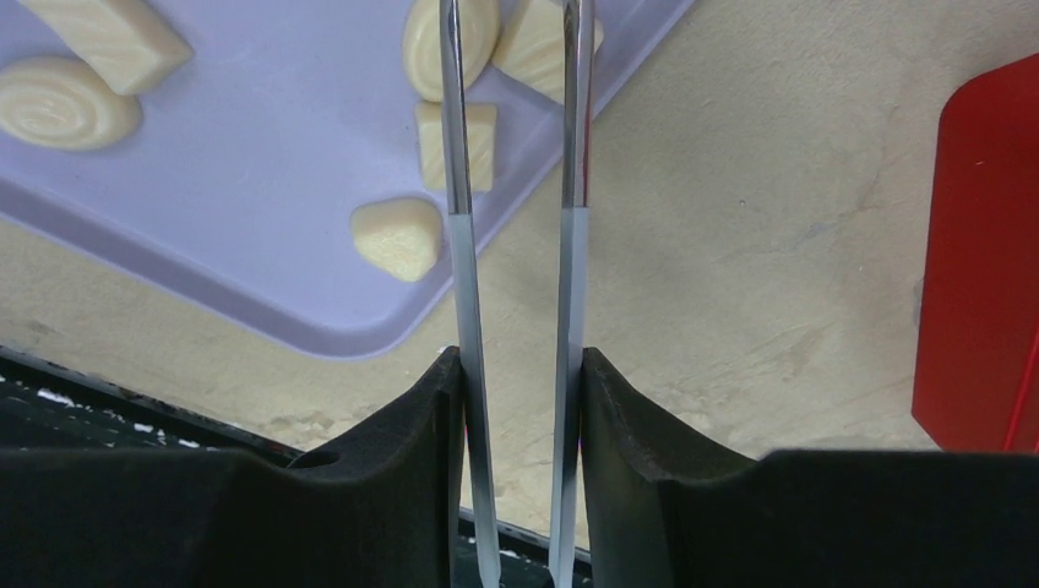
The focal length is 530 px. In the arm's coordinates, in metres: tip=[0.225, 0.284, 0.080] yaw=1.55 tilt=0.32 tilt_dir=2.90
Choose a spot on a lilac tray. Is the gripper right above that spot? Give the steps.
Lilac tray: pixel (211, 205)
Spot straight below the gripper: (511, 243)
Offset right in the picture: about -0.105 m
Offset up in the picture: about 0.022 m
Picture right, in the arm's axes = (cos(yaw), sin(yaw)) = (cos(1.55), sin(1.55)) = (0.021, 1.000)
Picture up, in the arm's axes = (-sin(yaw), cos(yaw)) = (-1.000, 0.021)
Move = offset right * picture right + offset up * picture up = -0.105 * (0.021, 1.000) + 0.022 * (-1.000, 0.021) = (-0.024, -0.105) m
Goal = tip + move = (0.225, 0.284) + (-0.024, -0.105) = (0.201, 0.179) m
Distance to move = sqrt((-0.024)^2 + (-0.105)^2) = 0.108 m
Lined up (within 0.02 m)? 0.108 >= 0.02, so no
